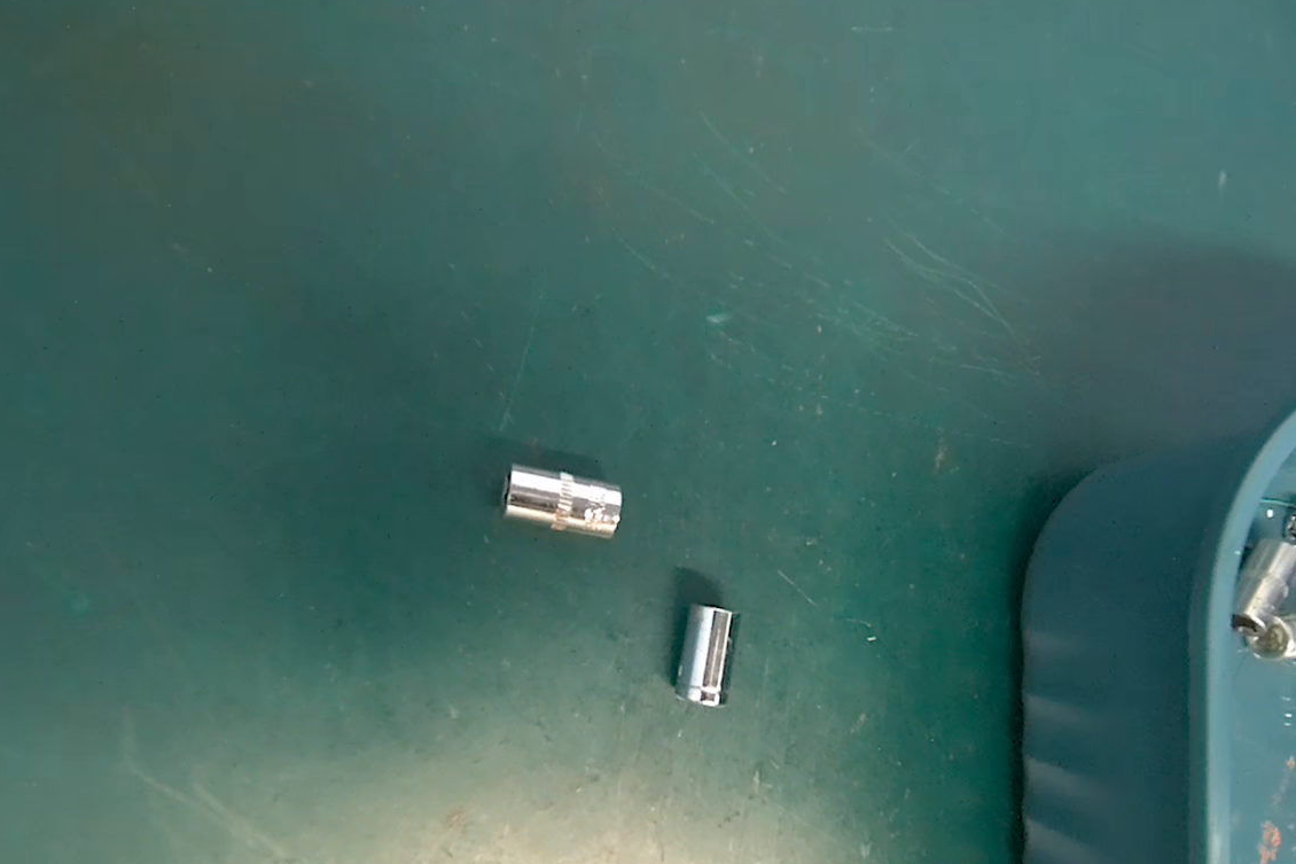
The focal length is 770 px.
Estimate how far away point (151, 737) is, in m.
0.150
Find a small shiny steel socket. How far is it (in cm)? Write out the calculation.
Position in the image: (553, 499)
Opposite edges: (505, 488), (621, 514)
Apparent span = √((621 − 505)² + (514 − 488)²) = 119 px
True span ≈ 2.6 cm
Distance from the camera = focal length × true span ÷ apparent span = 770 × 2.6 ÷ 119 = 16.8 cm
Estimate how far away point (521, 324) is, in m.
0.170
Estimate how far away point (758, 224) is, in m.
0.186
